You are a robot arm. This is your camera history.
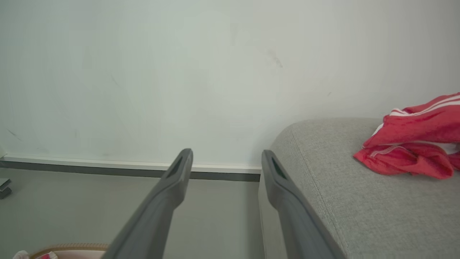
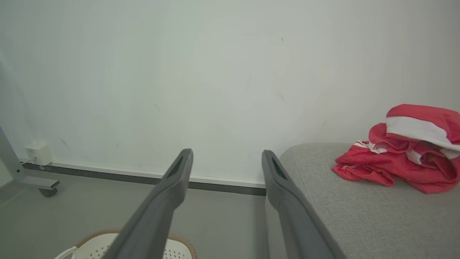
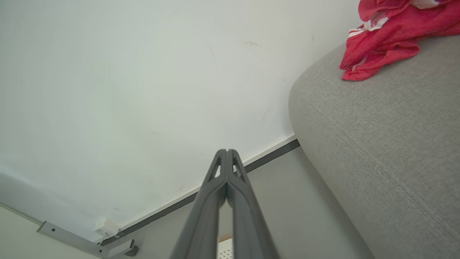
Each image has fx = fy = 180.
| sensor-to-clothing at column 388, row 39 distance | 23.0 cm |
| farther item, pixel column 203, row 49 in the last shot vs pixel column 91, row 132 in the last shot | pixel column 91, row 132 in the last shot |
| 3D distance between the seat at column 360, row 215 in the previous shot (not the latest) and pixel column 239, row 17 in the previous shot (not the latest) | 54.3 cm |
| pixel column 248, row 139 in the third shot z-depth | 68.3 cm |
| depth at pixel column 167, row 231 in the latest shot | 80.8 cm |
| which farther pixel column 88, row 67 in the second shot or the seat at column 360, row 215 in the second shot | pixel column 88, row 67 in the second shot |
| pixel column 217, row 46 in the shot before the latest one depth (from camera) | 52.2 cm |
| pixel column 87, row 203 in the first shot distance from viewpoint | 56.8 cm |
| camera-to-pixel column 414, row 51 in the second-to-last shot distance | 46.3 cm |
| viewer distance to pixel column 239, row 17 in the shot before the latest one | 48.3 cm |
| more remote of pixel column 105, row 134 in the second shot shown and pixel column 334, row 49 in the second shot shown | pixel column 105, row 134 in the second shot shown |
